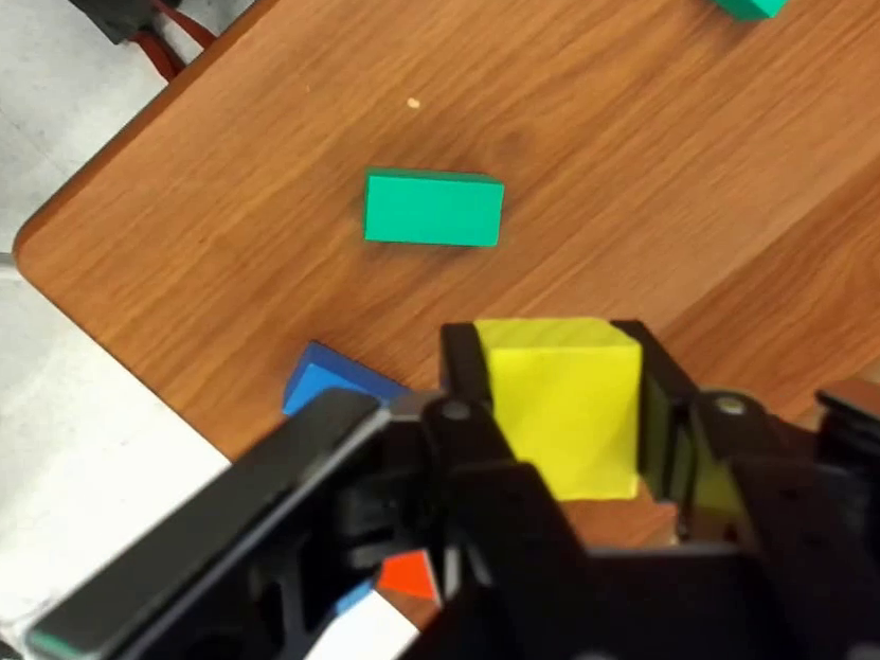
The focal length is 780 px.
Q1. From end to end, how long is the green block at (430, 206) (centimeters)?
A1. 5.9

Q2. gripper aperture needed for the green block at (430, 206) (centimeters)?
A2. 3.1

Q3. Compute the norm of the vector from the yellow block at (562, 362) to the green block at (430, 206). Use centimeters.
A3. 20.2

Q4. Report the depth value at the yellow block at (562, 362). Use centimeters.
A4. 14.6

